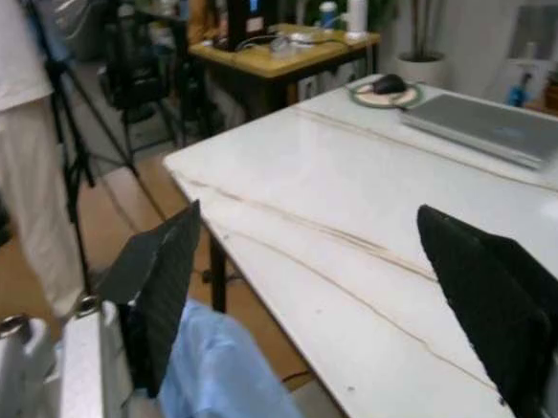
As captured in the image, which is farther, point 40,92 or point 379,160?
point 40,92

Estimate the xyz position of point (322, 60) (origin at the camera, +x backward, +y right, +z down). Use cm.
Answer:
(-154.9, 21.6, -55.7)

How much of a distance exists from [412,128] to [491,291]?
72.6cm

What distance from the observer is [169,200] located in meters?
2.20

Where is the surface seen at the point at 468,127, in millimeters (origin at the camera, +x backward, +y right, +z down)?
(-679, 418, -135)

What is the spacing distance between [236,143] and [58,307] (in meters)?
1.15

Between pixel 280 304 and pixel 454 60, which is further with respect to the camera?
pixel 454 60

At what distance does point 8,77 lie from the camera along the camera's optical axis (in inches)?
39.68

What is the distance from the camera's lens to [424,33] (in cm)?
239.7

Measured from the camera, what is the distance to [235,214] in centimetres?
56.4

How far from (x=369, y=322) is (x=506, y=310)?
0.30 m

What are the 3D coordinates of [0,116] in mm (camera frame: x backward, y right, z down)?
(-1022, -931, -232)

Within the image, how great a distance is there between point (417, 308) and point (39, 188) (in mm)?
1341

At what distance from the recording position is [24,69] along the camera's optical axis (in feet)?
3.40

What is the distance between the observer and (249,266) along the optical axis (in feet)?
1.52

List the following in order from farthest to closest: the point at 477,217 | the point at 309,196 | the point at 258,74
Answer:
the point at 258,74 > the point at 309,196 > the point at 477,217

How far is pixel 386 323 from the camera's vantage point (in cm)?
36.7

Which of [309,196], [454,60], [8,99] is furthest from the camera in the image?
[454,60]

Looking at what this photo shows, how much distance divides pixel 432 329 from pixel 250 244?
27.4 centimetres

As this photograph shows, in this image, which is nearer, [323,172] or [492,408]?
[492,408]

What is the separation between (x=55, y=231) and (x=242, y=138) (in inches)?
37.34

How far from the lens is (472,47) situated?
2286mm

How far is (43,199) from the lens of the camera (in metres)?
1.18
